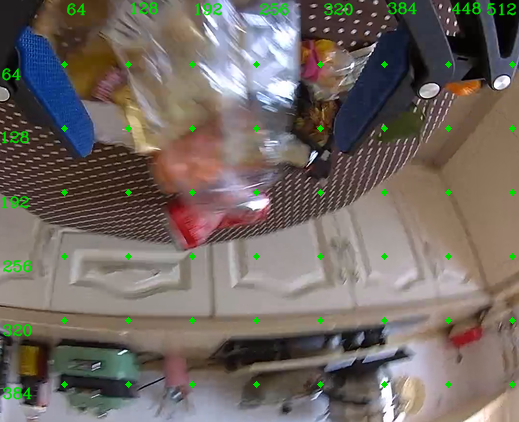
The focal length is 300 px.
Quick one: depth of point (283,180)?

The camera is 355 mm from point (283,180).

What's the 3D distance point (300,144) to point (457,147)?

Roughly 1442 mm in a straight line.

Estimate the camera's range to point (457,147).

It's 1280 mm away.

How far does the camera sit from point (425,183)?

Depth: 1300 mm.

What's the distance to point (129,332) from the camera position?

Estimated at 595 mm.

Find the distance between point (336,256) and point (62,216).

It's about 746 mm.

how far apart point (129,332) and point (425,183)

approx 1375 mm

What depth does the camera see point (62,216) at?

Somewhere near 343 mm.

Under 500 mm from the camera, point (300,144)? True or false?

true

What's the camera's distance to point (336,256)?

Somewhere near 882 mm.

